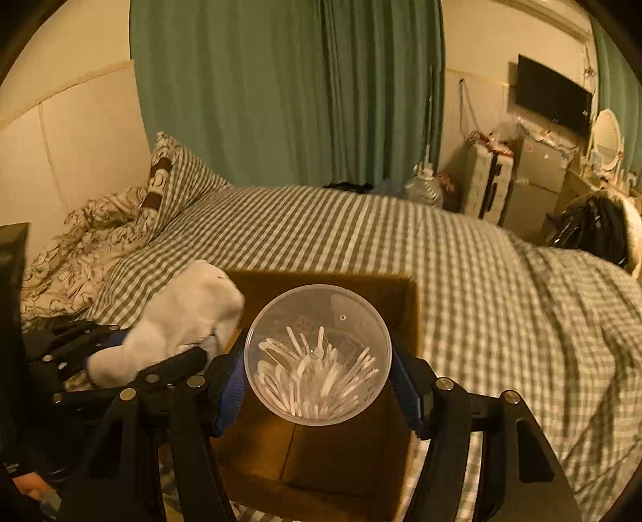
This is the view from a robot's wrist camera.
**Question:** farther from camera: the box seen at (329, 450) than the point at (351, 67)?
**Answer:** No.

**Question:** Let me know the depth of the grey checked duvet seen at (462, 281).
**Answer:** 319 mm.

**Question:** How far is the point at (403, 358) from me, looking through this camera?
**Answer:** 91 mm.

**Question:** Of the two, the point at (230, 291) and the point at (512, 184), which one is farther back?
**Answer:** The point at (512, 184).

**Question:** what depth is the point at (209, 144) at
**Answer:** 855 mm.

